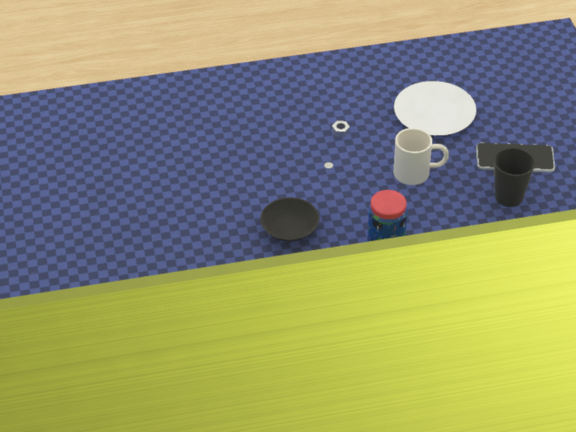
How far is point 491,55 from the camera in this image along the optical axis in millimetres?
3084

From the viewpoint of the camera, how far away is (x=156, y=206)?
2760mm

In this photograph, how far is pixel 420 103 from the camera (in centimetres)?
296.6

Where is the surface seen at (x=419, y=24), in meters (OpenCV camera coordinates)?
(0.448, -0.650, 4.627)

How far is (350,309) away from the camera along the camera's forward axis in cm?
201.6

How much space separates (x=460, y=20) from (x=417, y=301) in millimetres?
2754

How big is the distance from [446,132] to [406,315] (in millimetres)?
903

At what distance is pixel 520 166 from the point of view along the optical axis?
2741mm

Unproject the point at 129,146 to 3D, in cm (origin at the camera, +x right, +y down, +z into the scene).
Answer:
(-33.7, -14.8, 288.6)

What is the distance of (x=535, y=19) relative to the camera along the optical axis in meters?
4.641

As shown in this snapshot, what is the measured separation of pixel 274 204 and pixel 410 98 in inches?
17.58

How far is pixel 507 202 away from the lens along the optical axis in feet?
8.977

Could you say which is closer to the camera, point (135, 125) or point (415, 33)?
point (135, 125)

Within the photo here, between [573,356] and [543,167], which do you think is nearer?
[573,356]

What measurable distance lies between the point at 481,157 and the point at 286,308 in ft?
3.207

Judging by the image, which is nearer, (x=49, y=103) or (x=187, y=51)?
(x=49, y=103)

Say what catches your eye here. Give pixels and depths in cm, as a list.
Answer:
- mug [415, 156]: 273.7 cm
- plate [435, 107]: 295.5 cm

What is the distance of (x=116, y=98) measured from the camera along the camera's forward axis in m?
2.994
